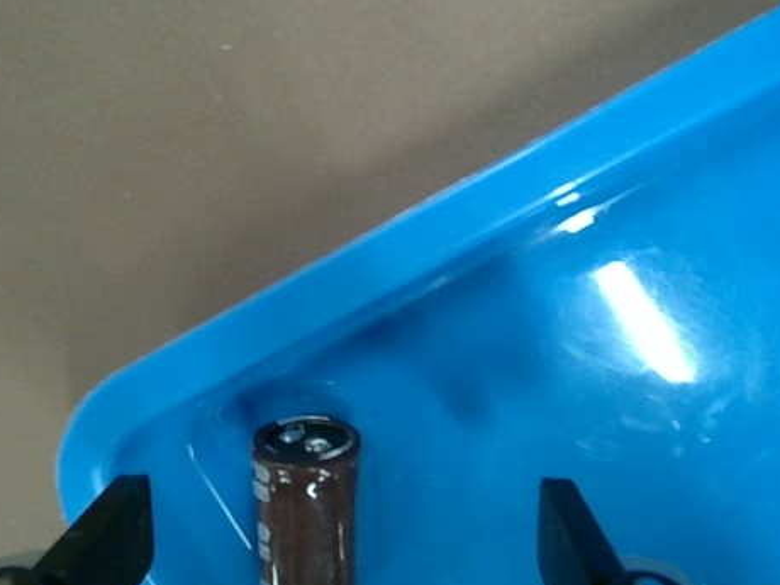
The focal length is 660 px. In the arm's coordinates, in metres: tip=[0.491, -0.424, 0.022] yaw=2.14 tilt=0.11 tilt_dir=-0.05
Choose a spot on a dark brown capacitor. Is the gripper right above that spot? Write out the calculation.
Dark brown capacitor: at (304, 453)
Going straight down, the gripper lands at: (347, 507)
Gap right in the picture ≈ -0.011 m
Gap up in the picture ≈ 0.014 m
Picture right, in the arm's axes = (cos(yaw), sin(yaw)) = (cos(2.14), sin(2.14)) = (-0.539, 0.842)
Picture up, in the arm's axes = (-sin(yaw), cos(yaw)) = (-0.842, -0.539)
Move = gap right × picture right + gap up × picture up = -0.011 × (-0.539, 0.842) + 0.014 × (-0.842, -0.539) = (-0.006, -0.017) m
New position = tip + move = (0.491, -0.424) + (-0.006, -0.017) = (0.485, -0.441) m
Length of the move = √((-0.006)² + (-0.017)²) = 0.018 m
Lined up (within 0.02 m)? 0.018 < 0.02, so yes
